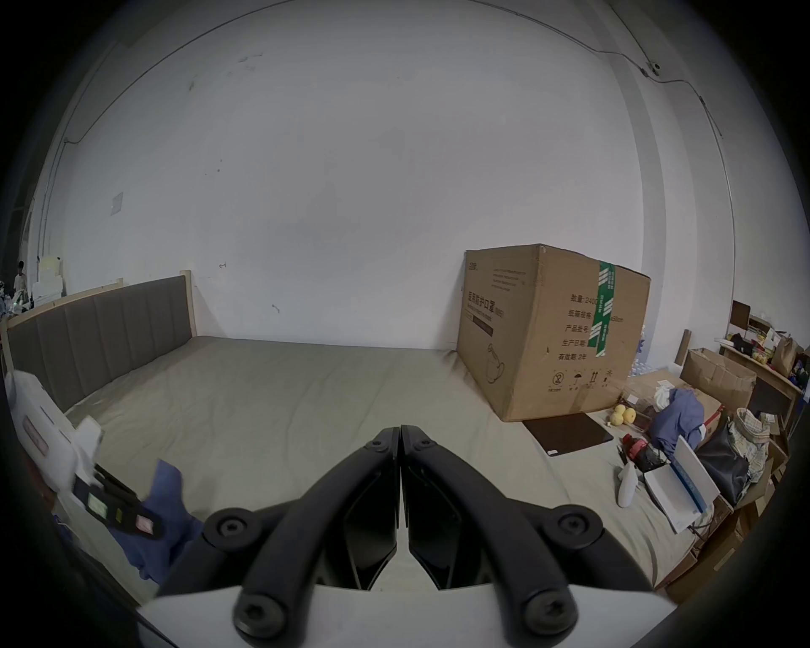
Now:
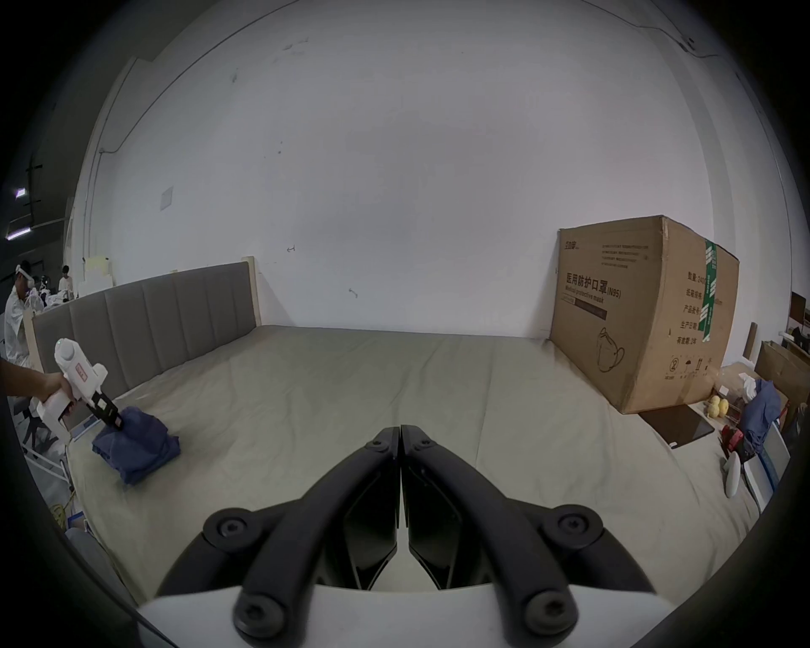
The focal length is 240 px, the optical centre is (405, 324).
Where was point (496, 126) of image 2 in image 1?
[414, 153]
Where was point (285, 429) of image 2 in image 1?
[208, 427]
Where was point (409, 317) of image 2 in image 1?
[325, 331]
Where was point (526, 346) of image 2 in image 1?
[429, 358]
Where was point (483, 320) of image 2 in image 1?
[392, 334]
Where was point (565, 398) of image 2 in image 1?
[446, 406]
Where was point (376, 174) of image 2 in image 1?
[299, 198]
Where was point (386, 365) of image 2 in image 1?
[295, 376]
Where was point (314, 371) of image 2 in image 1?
[235, 380]
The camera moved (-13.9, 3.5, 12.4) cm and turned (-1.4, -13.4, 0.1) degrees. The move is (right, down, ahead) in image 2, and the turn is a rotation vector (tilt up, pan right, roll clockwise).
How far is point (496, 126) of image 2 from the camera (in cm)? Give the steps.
In image 1: (414, 153)
Lens distortion: too large to triangulate
Depth ~ 75.7 cm
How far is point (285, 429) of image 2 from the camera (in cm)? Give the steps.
In image 1: (208, 427)
Lens distortion: too large to triangulate
Depth ~ 42.8 cm
